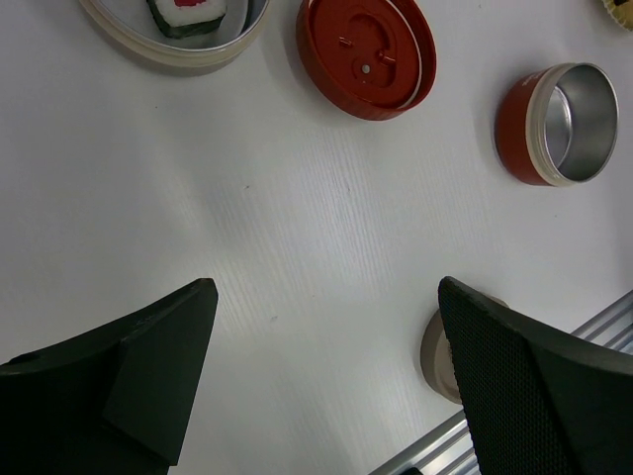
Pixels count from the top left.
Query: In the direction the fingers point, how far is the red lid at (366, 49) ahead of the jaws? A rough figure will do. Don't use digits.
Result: two hundred twenty-two millimetres
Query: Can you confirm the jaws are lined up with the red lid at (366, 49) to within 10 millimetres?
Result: no
